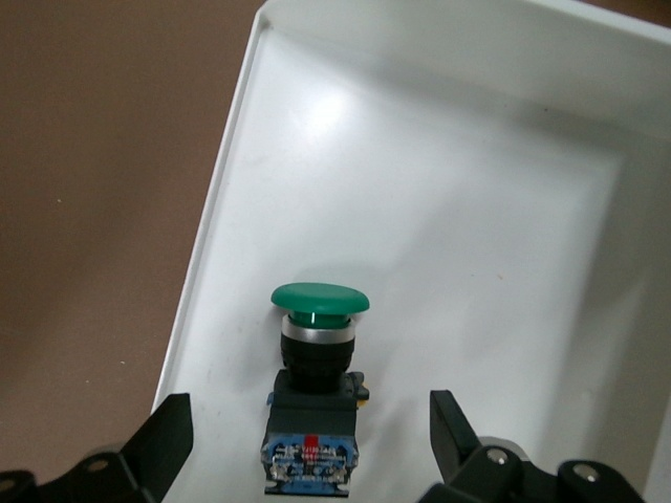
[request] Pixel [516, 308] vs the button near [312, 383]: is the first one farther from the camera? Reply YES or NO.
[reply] YES.
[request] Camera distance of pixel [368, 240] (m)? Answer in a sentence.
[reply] Pixel [368, 240] sits 0.180 m from the camera.
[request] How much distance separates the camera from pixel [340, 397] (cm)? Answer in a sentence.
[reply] Pixel [340, 397] lies at roughly 15.2 cm from the camera.
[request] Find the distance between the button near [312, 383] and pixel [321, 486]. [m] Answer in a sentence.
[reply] distance from the button near [312, 383] to pixel [321, 486] is roughly 0.040 m
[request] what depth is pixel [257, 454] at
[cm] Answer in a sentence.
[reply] The camera is separated from pixel [257, 454] by 18.0 cm.
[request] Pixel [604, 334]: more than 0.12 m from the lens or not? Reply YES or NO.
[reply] YES.
